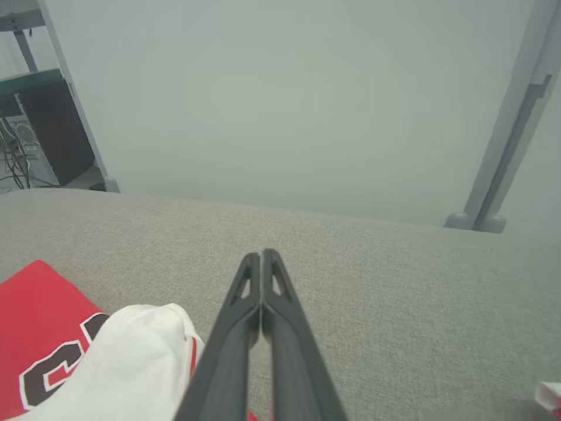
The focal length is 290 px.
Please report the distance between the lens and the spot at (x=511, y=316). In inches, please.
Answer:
9.4 in from the camera.
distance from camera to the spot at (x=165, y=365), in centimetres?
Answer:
It's about 14.4 cm away.
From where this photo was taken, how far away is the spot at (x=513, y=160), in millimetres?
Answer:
About 564 mm from the camera.
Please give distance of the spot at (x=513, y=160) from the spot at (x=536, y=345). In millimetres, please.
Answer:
That's roughly 465 mm.
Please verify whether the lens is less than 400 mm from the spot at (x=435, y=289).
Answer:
yep
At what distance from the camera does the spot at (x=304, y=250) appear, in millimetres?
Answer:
Depth: 314 mm.
